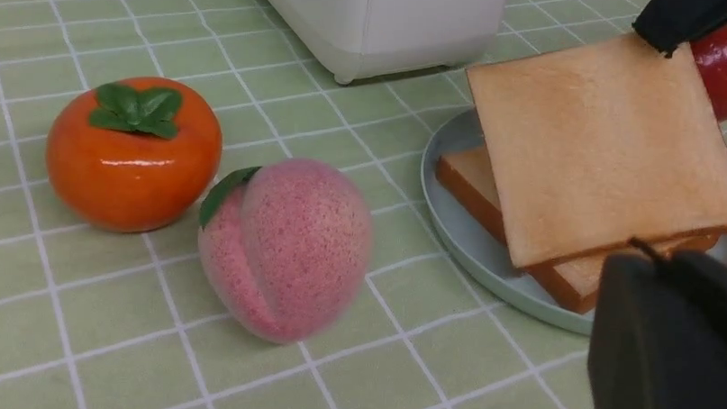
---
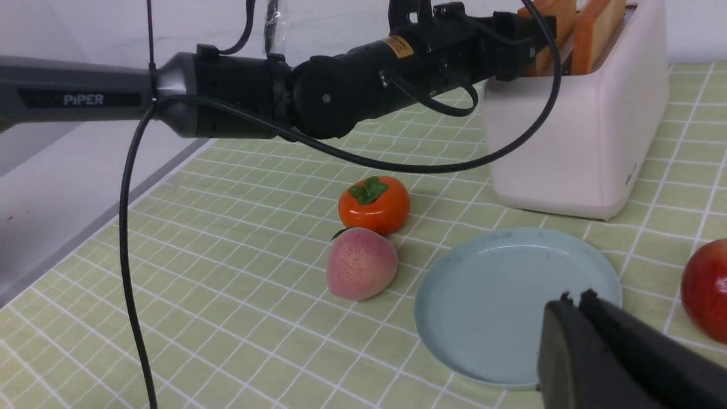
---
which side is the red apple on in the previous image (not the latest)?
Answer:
right
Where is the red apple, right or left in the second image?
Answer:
right
